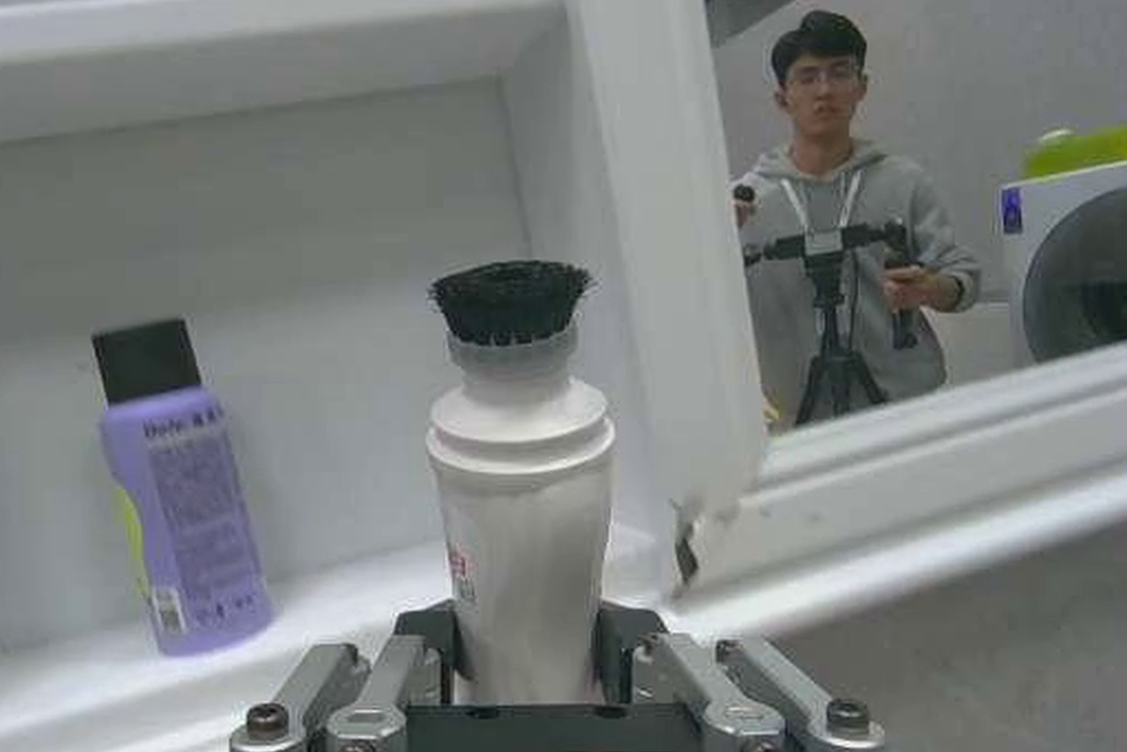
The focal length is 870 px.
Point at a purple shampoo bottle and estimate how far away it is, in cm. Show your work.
Position in the image: (181, 492)
Opposite edges: (137, 327), (220, 649)
Size in pixels = √((220 - 137)² + (649 - 327)²) = 333 px
Actual size ≈ 12.0 cm
Depth = focal length × actual size / size in pixels = 870 × 12.0 / 333 = 31.4 cm
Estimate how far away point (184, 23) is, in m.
0.270
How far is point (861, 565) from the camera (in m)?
0.334
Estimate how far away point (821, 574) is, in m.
0.329
